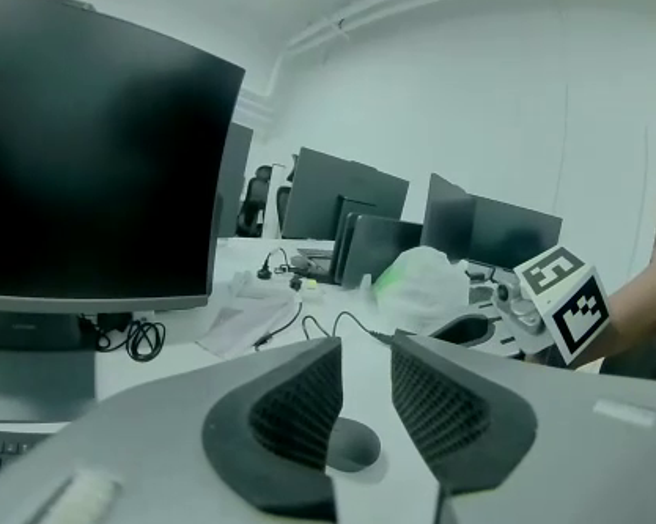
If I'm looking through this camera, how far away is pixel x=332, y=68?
about 233.6 cm
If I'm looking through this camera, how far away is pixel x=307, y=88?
about 270.4 cm
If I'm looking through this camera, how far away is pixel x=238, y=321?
about 49.2 cm
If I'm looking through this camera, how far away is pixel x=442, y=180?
about 72.0 cm
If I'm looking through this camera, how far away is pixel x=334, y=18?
about 168.1 cm
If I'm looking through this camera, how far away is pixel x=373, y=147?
about 192.4 cm
